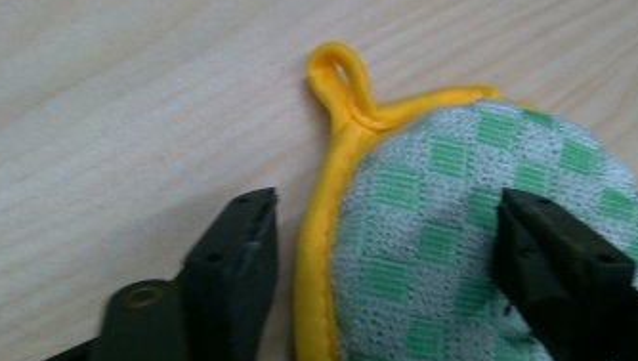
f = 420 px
Point column 505, row 151 — depth?
The distance from the camera to point column 505, row 151 is 10.6 centimetres.
What distance is point column 623, row 79 from the camera at?
From the viewpoint of this photo, point column 623, row 79 is 15.7 centimetres away.
By how much does the camera's distance to point column 123, row 81 exceed its distance to point column 476, row 300?
Point column 123, row 81 sits deeper in the scene than point column 476, row 300, by 2.9 centimetres.
Would you say point column 63, row 119 sits under 20 centimetres away from the camera? Yes or no?
Yes.
Find the distance between point column 50, row 331 and the camera.
The distance from the camera to point column 50, row 331 is 10.3 centimetres.
How far off is point column 505, row 151 from point column 63, row 119?
A string stretched from point column 63, row 119 to point column 505, row 151 would measure 11.6 centimetres.
